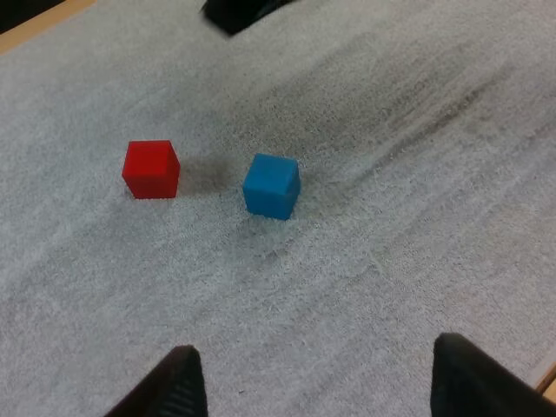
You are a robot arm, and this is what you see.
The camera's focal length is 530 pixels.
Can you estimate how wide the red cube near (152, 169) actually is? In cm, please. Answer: 5.7
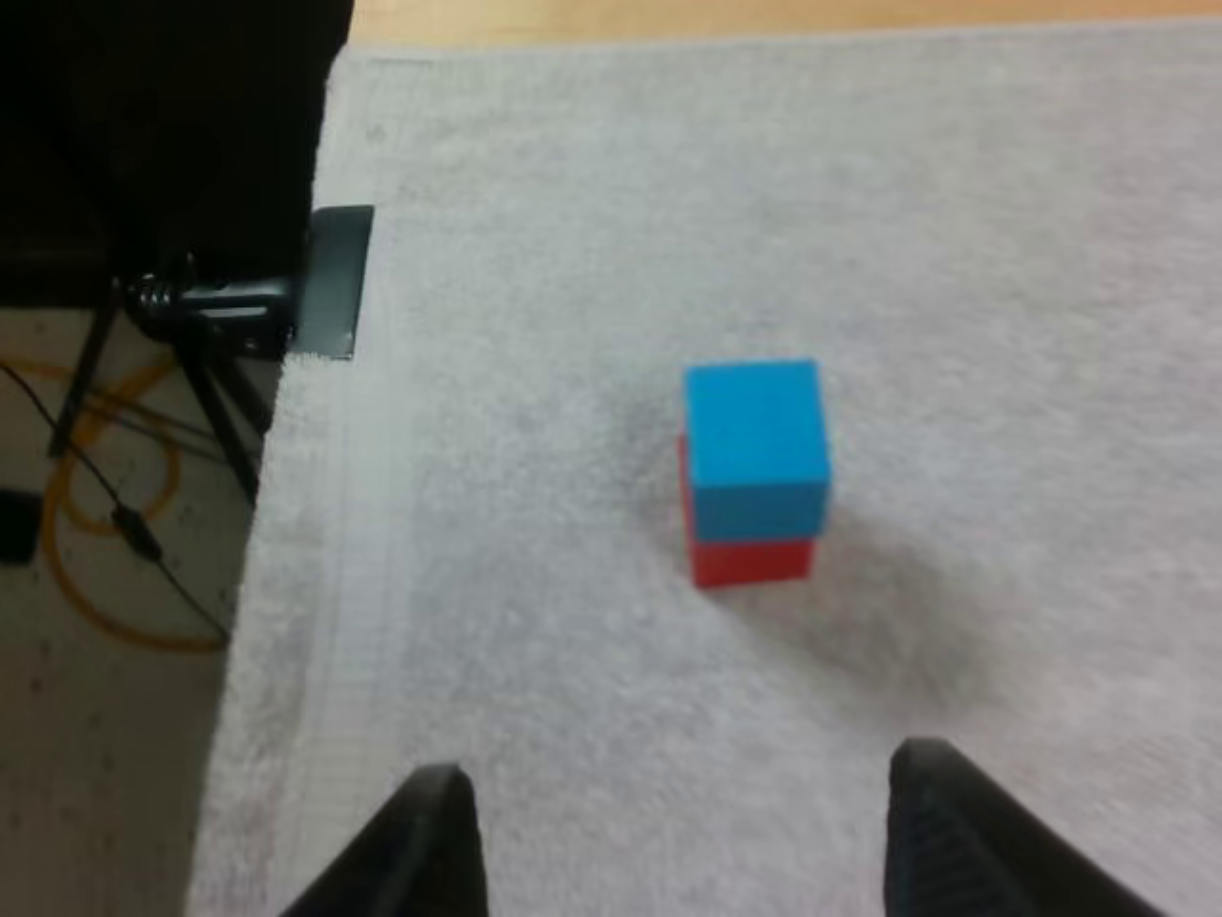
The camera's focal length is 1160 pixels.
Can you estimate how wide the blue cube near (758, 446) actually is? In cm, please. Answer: 3.7
